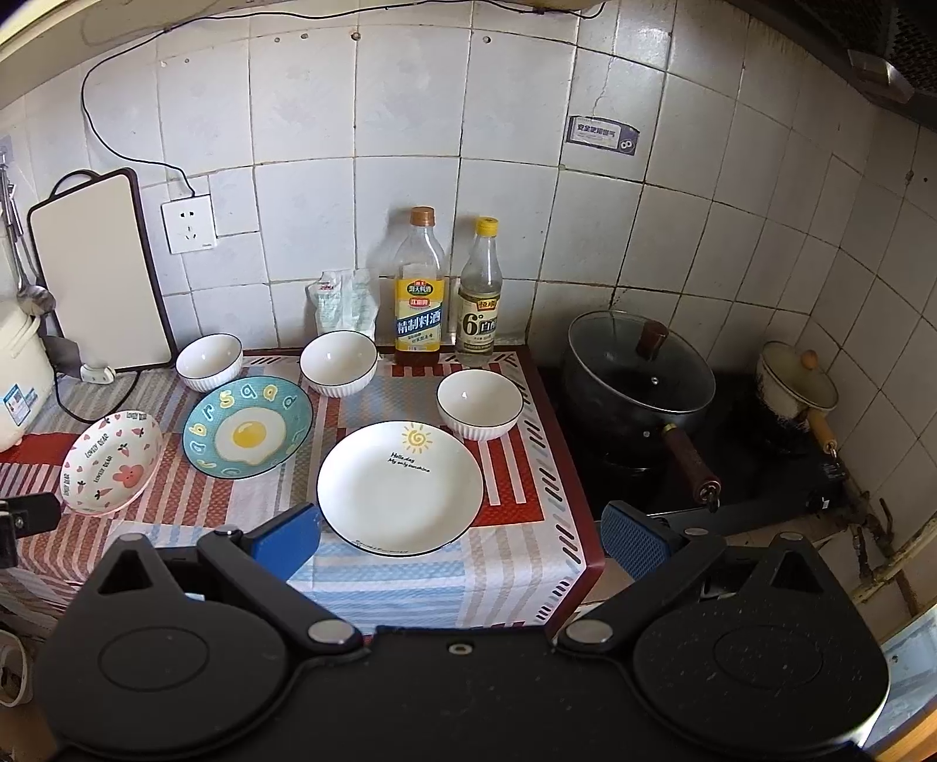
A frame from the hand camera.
(1) the plate near <398, 487>, width
(Unit: centimeters) Number only.
Solution: 20
(2) What distance separates the plate near <398, 487> from the camera? (Unit: centimeters) Number only.
Solution: 54
(3) I'd like to know the distance between the black pot near <639, 390> and the plate near <398, 487>. (Unit: centimeters) Number only.
Solution: 35
